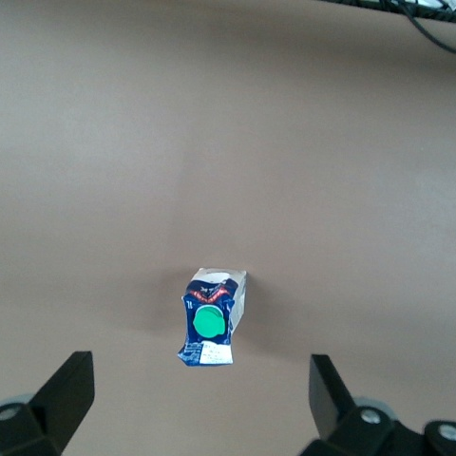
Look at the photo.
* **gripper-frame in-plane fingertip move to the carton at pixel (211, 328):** 1 centimetre to the left, 7 centimetres down
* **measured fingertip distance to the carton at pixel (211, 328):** 23 centimetres
